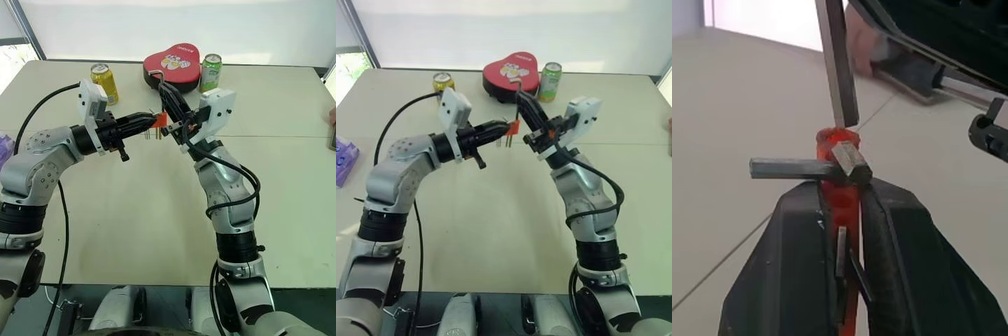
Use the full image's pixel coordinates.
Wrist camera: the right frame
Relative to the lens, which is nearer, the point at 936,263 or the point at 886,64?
the point at 936,263

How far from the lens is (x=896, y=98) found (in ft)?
1.966

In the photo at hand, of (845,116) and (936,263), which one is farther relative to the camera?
(845,116)

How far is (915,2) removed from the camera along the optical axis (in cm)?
8.1

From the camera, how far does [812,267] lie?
6.6 cm

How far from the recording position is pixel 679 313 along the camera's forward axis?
29.6 cm

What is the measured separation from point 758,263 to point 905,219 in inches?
0.93

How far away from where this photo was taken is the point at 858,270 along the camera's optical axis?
0.278 feet

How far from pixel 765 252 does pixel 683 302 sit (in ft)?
0.855

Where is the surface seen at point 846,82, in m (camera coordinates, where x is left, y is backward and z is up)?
(-0.001, -0.098, 0.017)

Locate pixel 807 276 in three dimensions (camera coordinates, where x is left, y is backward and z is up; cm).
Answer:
(0.4, -6.5, -1.5)

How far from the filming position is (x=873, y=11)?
0.278ft

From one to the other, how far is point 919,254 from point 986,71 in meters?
0.039

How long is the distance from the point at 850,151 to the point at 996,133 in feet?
0.144

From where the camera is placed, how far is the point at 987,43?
0.086m

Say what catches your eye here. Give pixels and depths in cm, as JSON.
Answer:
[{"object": "holder", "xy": [839, 145], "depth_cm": 9.3}]

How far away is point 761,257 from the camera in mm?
70
